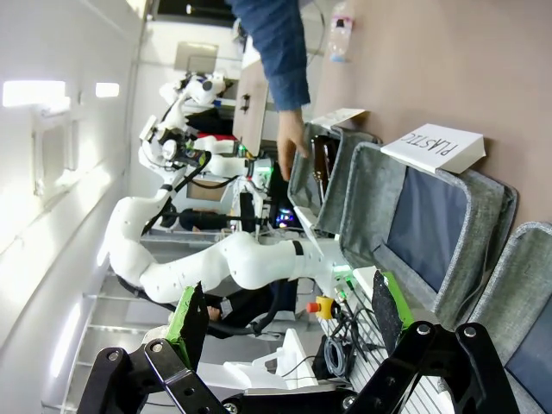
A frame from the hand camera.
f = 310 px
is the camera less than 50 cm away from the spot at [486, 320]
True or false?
true

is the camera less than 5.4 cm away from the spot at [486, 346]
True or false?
false

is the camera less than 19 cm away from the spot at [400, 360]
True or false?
true

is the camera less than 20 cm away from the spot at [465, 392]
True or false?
true

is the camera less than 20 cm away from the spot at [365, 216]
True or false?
false

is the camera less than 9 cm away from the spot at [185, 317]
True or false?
false

